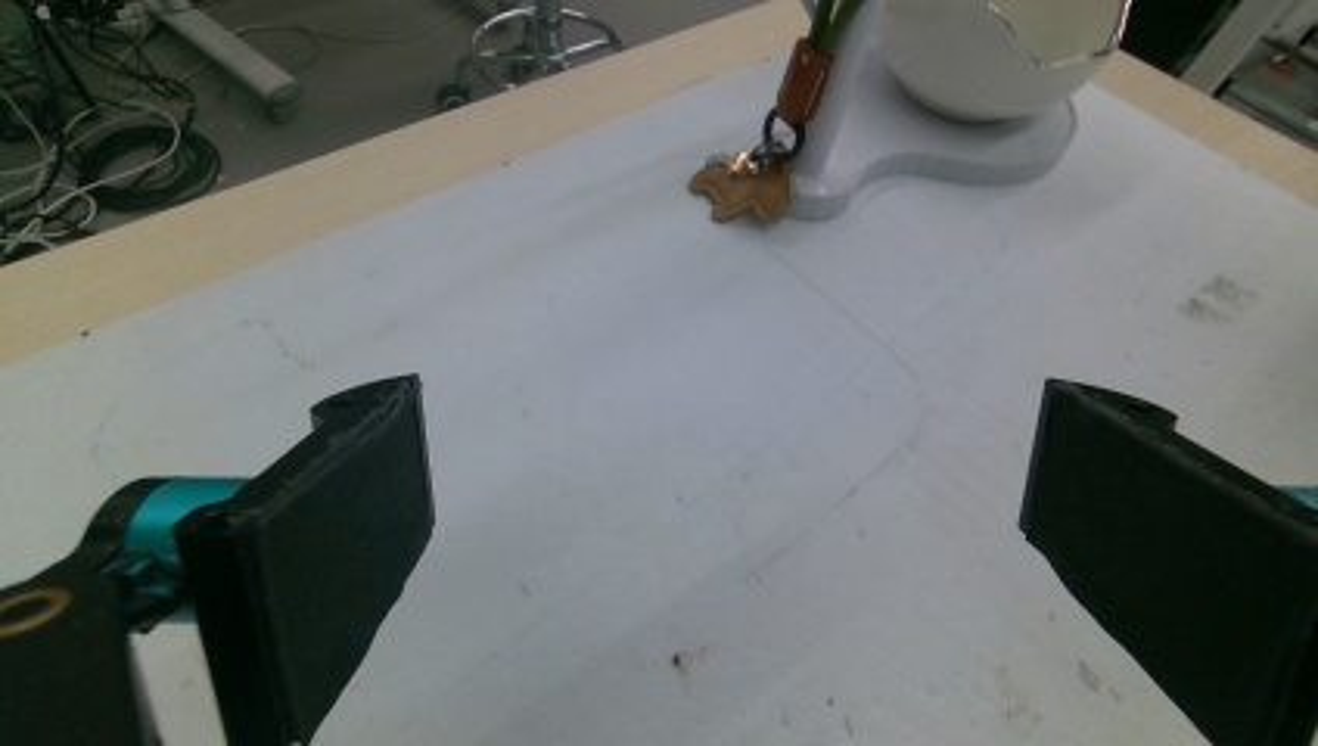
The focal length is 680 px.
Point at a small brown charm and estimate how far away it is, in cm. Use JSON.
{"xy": [744, 181], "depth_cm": 35.3}
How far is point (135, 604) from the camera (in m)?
0.062
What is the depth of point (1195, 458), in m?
0.071
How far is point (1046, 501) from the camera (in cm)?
9.3
